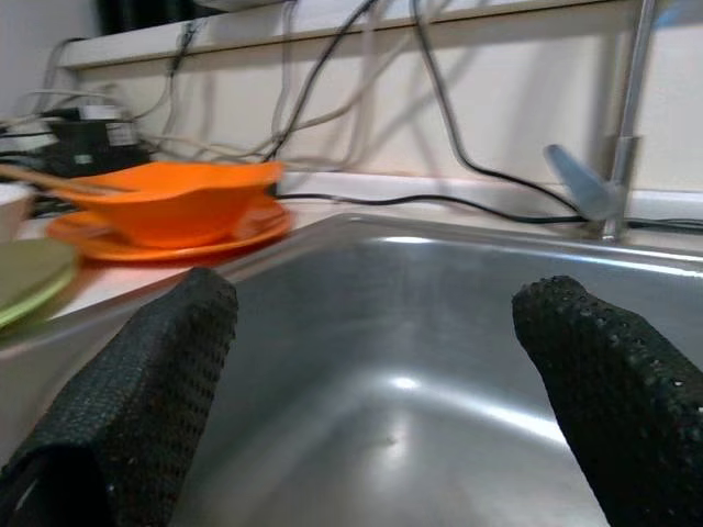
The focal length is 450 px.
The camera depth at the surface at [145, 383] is 2.4 inches.
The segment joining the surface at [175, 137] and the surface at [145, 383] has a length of 28.6 inches.
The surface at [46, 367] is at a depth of 8.5 inches.
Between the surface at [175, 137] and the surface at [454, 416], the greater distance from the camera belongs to the surface at [175, 137].
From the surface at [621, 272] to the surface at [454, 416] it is 7.9 inches.
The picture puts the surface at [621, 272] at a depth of 13.9 inches.
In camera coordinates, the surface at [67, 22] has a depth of 32.0 inches.
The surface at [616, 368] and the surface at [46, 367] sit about 9.6 inches from each other.
